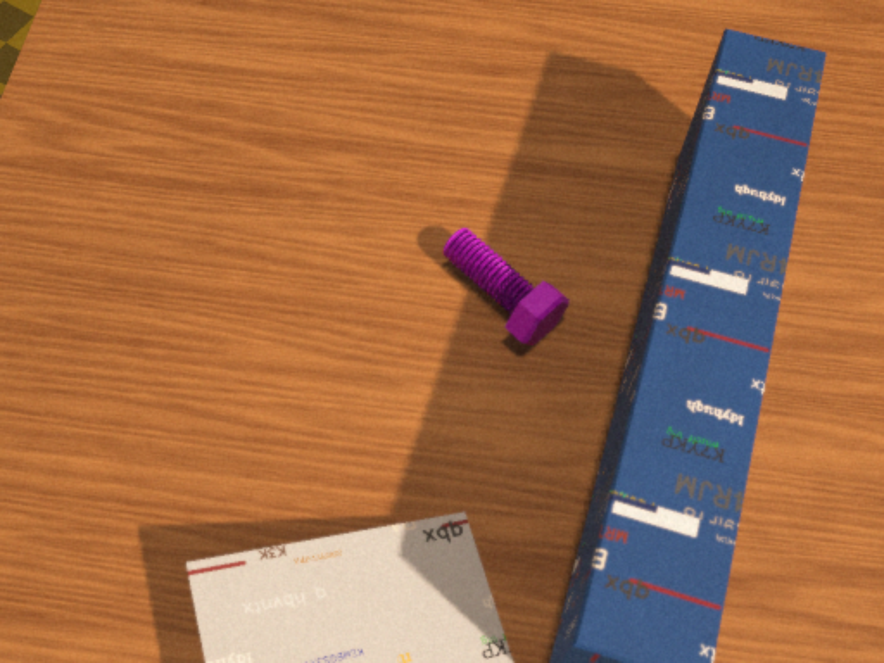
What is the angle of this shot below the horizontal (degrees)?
63 degrees
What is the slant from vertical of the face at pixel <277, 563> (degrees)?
70 degrees
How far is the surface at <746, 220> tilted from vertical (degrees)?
90 degrees
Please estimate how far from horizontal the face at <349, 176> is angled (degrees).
0 degrees
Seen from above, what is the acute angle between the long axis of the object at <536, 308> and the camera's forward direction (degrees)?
46 degrees
